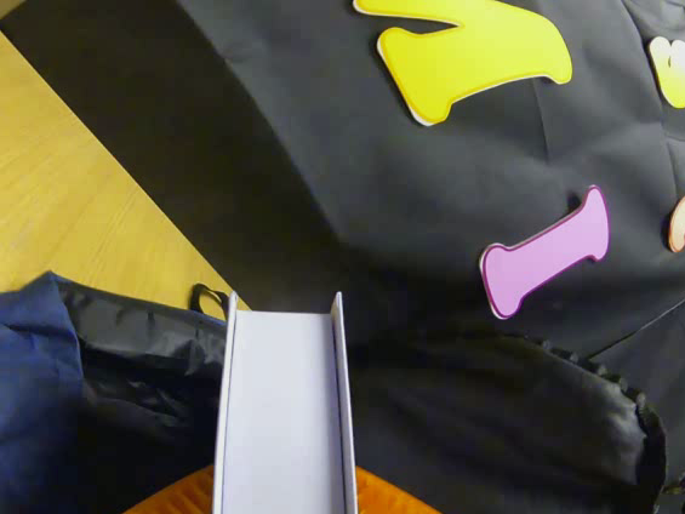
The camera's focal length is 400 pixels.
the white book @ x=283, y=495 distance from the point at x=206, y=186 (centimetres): 43.2
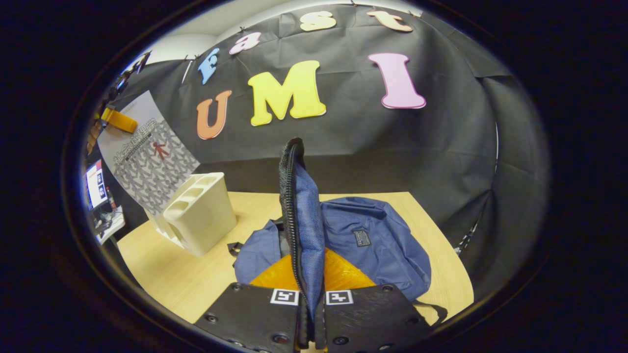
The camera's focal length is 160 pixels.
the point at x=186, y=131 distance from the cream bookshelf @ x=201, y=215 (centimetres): 80.5
